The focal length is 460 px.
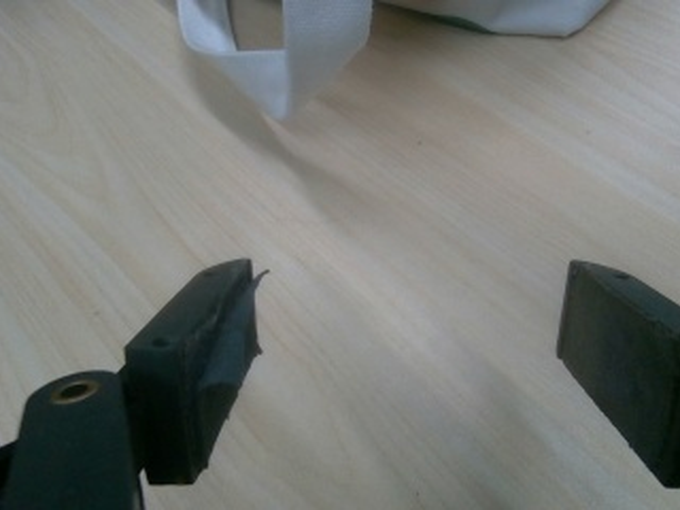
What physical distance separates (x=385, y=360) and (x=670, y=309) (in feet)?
0.245

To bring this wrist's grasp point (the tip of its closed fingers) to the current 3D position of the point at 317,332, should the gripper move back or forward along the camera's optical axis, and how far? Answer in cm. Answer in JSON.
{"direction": "forward", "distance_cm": 2.5}

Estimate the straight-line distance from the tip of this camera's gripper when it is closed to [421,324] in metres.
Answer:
0.029

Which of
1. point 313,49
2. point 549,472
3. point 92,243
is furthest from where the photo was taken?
point 92,243

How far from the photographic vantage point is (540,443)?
0.115 meters

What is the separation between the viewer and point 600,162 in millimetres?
160

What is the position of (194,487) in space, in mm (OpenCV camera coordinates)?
(-37, 59, 119)

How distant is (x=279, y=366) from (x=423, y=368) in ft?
0.134

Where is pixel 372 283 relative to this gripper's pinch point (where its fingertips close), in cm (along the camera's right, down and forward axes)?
(-0.5, 0.2, 3.1)

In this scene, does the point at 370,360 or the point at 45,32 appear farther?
the point at 45,32

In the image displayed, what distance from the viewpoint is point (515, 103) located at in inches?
7.01

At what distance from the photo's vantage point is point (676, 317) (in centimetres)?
6.8

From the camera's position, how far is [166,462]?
0.067 meters

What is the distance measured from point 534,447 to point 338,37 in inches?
4.82

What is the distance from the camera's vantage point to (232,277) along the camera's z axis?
0.087m

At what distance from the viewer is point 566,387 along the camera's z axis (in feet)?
0.399

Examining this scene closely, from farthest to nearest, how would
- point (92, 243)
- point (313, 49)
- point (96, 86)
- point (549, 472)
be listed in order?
point (96, 86)
point (92, 243)
point (313, 49)
point (549, 472)

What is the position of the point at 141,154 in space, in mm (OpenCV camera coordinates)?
(-76, -39, 181)

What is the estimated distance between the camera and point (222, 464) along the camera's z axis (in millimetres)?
121

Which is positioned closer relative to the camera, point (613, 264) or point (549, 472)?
point (549, 472)

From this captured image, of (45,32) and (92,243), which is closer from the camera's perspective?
(92,243)

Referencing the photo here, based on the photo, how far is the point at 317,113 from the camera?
0.184m

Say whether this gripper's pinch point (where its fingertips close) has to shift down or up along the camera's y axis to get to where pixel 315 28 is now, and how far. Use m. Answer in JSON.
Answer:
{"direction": "up", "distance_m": 0.068}

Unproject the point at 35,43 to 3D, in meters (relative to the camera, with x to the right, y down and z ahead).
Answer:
(-0.144, -0.100, 0.225)

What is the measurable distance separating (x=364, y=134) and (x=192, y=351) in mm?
128

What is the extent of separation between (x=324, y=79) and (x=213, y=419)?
0.354ft

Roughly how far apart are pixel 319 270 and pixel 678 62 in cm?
17.3
